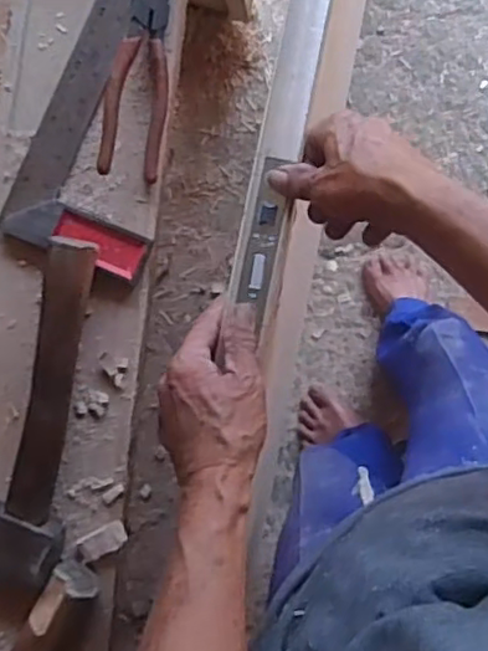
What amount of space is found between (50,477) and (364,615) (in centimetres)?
30.8

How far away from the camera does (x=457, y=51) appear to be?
1233 mm

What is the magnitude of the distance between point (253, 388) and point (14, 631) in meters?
0.30

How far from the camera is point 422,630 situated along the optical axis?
33.0 centimetres

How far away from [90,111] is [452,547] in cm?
43.0

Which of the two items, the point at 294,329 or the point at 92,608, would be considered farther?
the point at 294,329

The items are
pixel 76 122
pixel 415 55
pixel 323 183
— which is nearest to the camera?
pixel 323 183

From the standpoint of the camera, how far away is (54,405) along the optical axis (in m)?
0.60

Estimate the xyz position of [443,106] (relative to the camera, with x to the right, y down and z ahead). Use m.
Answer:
(0.360, -0.395, 1.249)

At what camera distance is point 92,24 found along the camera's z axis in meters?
0.59

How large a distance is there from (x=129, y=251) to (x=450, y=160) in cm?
83.6

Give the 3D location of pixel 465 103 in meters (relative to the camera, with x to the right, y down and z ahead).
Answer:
(0.398, -0.399, 1.245)

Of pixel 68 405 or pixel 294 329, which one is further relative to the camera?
pixel 294 329

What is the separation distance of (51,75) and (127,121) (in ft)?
0.24

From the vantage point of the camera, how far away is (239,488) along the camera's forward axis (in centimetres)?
49.7

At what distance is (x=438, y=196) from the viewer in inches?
16.12

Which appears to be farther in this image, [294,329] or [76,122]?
[294,329]

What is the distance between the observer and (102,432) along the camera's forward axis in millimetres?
629

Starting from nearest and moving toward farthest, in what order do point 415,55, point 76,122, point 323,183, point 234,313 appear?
point 323,183
point 234,313
point 76,122
point 415,55

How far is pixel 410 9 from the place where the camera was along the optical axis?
1.23m

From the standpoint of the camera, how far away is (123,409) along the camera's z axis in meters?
0.63

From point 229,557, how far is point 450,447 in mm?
242

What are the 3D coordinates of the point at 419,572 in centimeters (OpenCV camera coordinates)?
(9.4, 13.0, 39.9)
